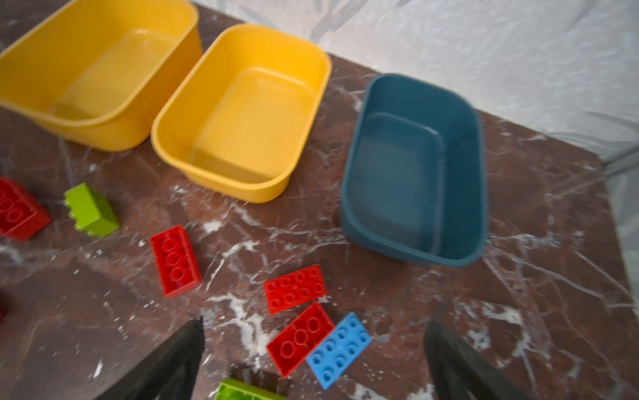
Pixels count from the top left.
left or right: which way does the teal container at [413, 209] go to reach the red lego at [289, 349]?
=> Left.
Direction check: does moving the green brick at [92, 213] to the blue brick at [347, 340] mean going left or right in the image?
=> Right.
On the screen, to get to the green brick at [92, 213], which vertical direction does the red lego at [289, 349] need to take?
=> Up.
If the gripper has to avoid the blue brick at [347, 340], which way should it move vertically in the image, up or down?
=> Up.
